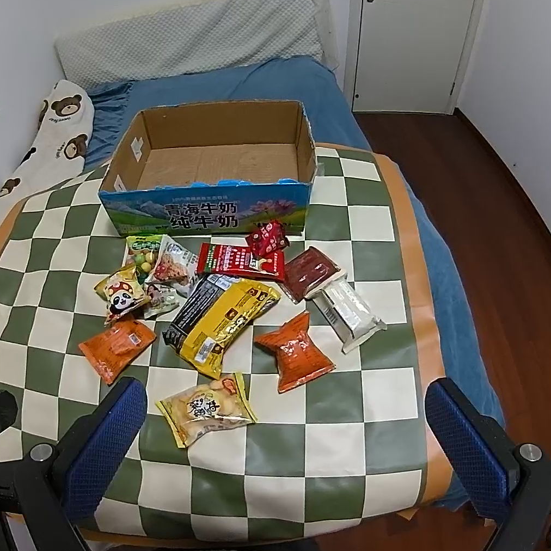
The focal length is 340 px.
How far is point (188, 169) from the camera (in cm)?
63.7
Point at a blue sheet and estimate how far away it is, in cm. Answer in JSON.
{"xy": [301, 79], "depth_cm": 145.6}
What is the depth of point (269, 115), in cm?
62.3
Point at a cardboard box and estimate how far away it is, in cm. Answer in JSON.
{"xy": [199, 167], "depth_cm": 63.8}
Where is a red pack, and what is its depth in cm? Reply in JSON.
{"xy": [234, 261], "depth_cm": 52.1}
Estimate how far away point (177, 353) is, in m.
0.47
